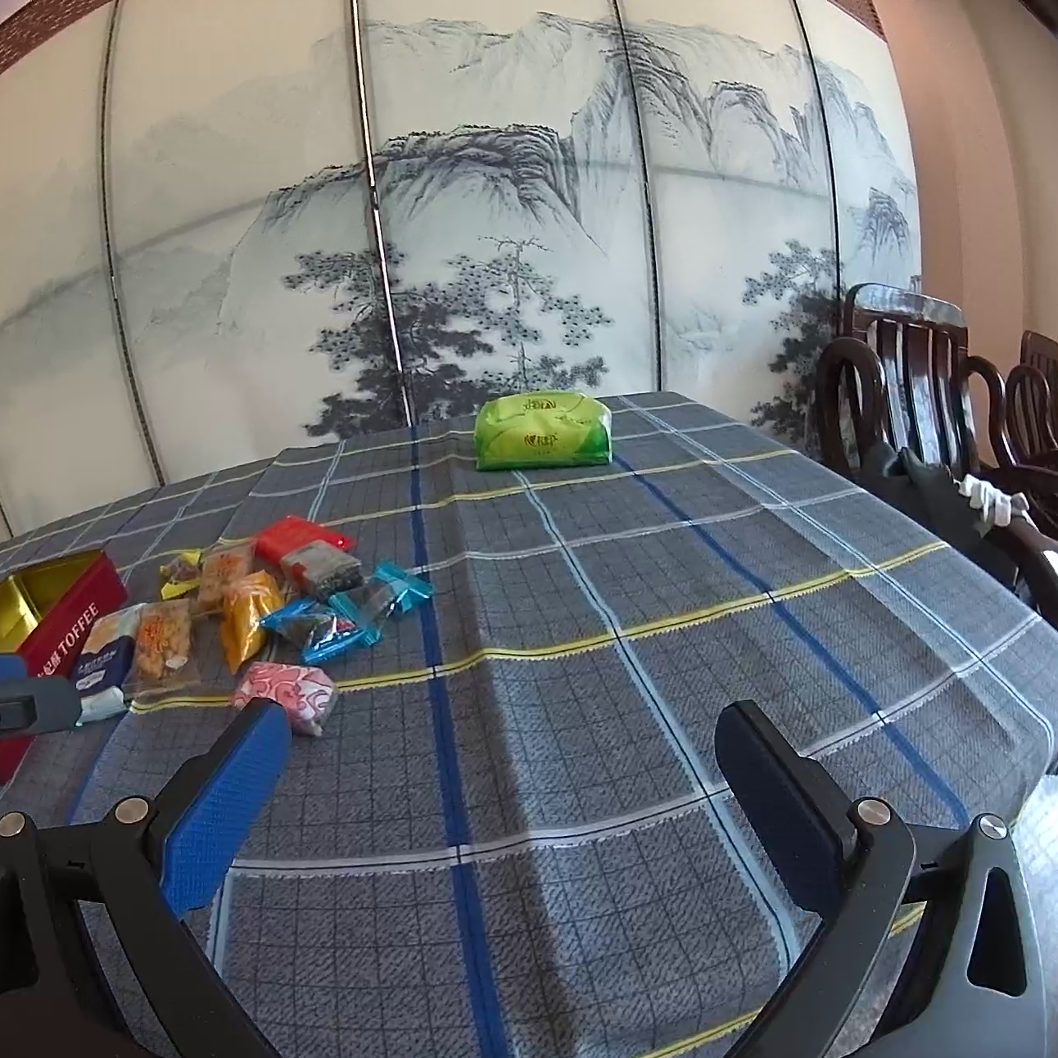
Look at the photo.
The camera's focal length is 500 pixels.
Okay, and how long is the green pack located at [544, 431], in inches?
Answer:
5.3 inches
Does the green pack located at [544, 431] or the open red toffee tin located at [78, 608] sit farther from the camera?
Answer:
The green pack
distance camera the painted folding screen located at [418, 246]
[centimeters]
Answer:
69.5 centimeters
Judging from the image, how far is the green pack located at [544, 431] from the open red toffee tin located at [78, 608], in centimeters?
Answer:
45.7 centimeters
